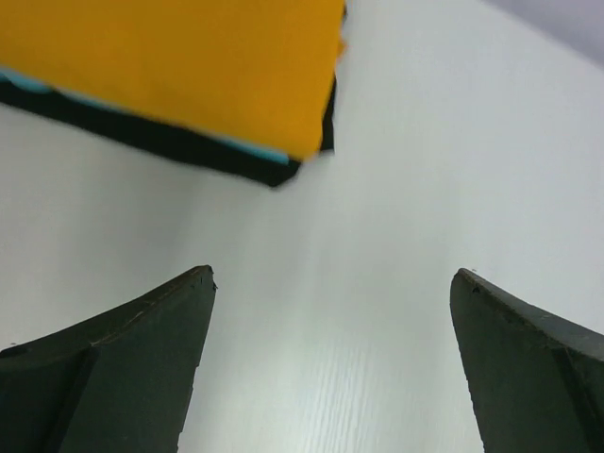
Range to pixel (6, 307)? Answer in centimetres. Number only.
27.0
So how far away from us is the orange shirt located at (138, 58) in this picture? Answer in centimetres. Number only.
26.9
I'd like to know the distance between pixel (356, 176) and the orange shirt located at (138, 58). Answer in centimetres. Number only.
19.1
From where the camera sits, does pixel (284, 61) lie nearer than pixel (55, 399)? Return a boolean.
False
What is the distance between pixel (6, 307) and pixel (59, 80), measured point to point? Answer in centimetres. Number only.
14.8
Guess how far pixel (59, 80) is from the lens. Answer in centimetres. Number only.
26.2
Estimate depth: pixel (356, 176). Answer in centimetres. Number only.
36.2
